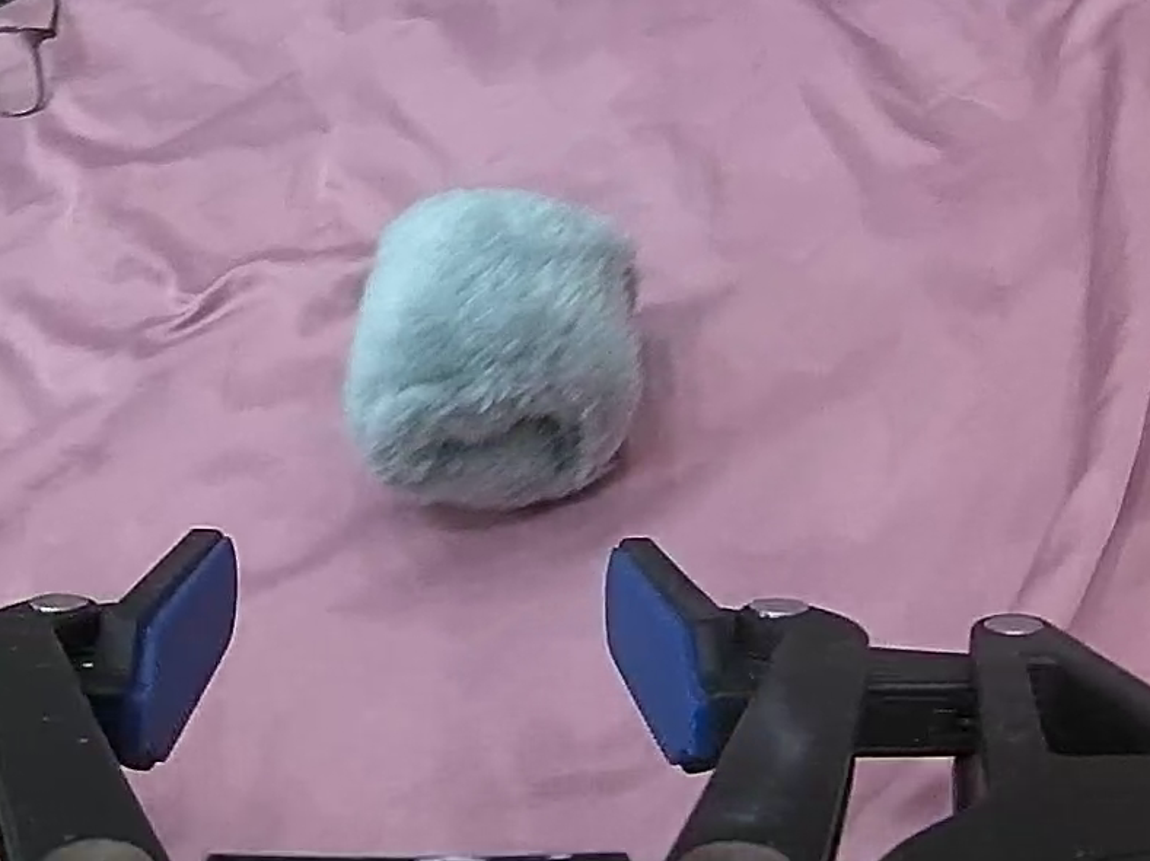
Input: How wide must the gripper open to fit around the fluffy blue soft toy located at (494,350) (cm)? Spell it out.
Output: eight centimetres
Input: What's the distance to the fluffy blue soft toy located at (494,350) from the camera position (cm)? Spell it out.
Output: twenty-six centimetres
